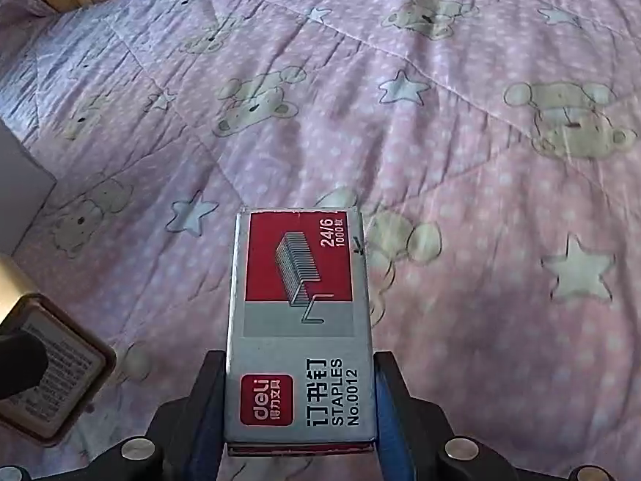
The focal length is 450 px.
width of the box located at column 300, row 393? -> 0.036 metres
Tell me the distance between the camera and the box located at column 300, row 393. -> 0.106 metres
